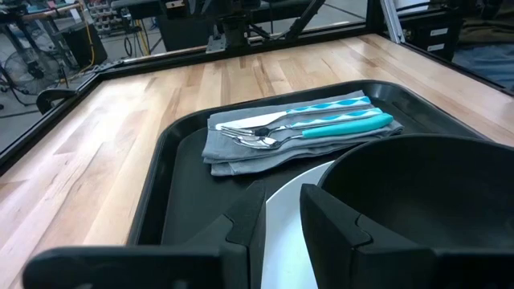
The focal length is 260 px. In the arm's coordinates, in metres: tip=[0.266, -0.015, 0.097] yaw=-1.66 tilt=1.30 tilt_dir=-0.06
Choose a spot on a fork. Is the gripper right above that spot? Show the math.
Fork: at (261, 132)
Spot straight below the gripper: below the image
Gap right in the image ≈ -0.021 m
Gap up in the image ≈ 0.204 m
Image right, in the arm's axes = (cos(yaw), sin(yaw)) = (cos(-1.66), sin(-1.66)) = (-0.089, -0.996)
Image up, in the arm's axes = (-sin(yaw), cos(yaw)) = (0.996, -0.089)
Move = gap right · image right + gap up · image up = -0.021 · (-0.089, -0.996) + 0.204 · (0.996, -0.089) = (0.205, 0.003) m
Goal = tip + move = (0.266, -0.015) + (0.205, 0.003) = (0.471, -0.012) m
Length of the move = √(0.205² + 0.003²) = 0.205 m
Lined up (within 0.02 m)? 0.205 ≥ 0.02, so no
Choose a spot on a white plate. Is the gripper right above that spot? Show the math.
White plate: at (287, 273)
Spot straight below the gripper: below the image
Gap right in the image ≈ -0.005 m
Gap up in the image ≈ 0.025 m
Image right, in the arm's axes = (cos(yaw), sin(yaw)) = (cos(-1.66), sin(-1.66)) = (-0.089, -0.996)
Image up, in the arm's axes = (-sin(yaw), cos(yaw)) = (0.996, -0.089)
Move = gap right · image right + gap up · image up = -0.005 · (-0.089, -0.996) + 0.025 · (0.996, -0.089) = (0.025, 0.003) m
Goal = tip + move = (0.266, -0.015) + (0.025, 0.003) = (0.291, -0.012) m
Length of the move = √(0.025² + 0.003²) = 0.025 m
Lined up (within 0.02 m)? 0.025 ≥ 0.02, so no
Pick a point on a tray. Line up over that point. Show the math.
Tray: at (186, 196)
Spot straight below the gripper: below the image
Gap right in the image ≈ -0.110 m
Gap up in the image ≈ 0.126 m
Image right, in the arm's axes = (cos(yaw), sin(yaw)) = (cos(-1.66), sin(-1.66)) = (-0.089, -0.996)
Image up, in the arm's axes = (-sin(yaw), cos(yaw)) = (0.996, -0.089)
Move = gap right · image right + gap up · image up = -0.110 · (-0.089, -0.996) + 0.126 · (0.996, -0.089) = (0.135, 0.098) m
Goal = tip + move = (0.266, -0.015) + (0.135, 0.098) = (0.401, 0.083) m
Length of the move = √(0.135² + 0.098²) = 0.167 m
Lined up before moving (within 0.02 m)? 0.167 ≥ 0.02, so no
